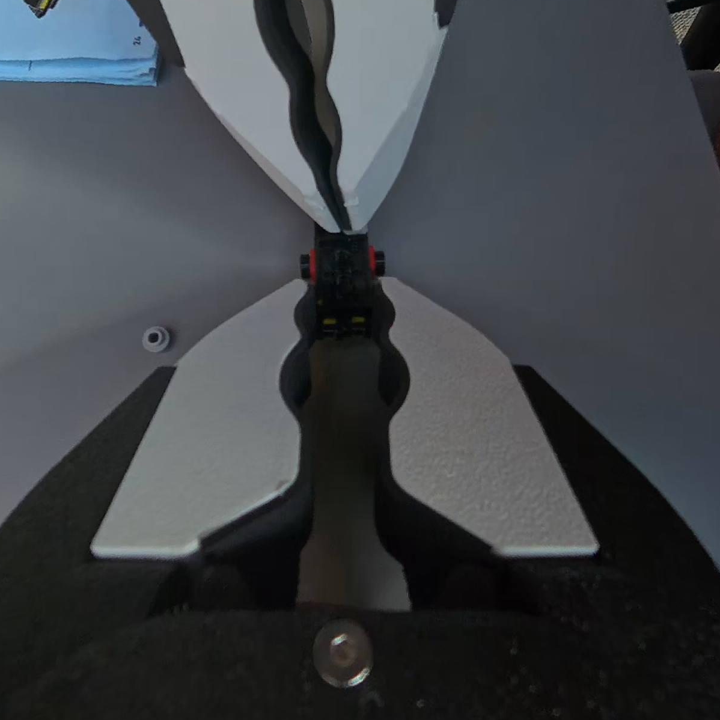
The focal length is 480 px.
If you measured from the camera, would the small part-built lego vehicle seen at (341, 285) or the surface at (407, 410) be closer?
The surface at (407, 410).

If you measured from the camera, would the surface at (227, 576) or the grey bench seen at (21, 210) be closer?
The surface at (227, 576).

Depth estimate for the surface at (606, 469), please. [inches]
3.0 inches.

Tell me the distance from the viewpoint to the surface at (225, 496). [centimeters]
7.1 centimeters.

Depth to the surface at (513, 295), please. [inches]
6.0 inches.

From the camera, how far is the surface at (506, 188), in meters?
0.159 meters.

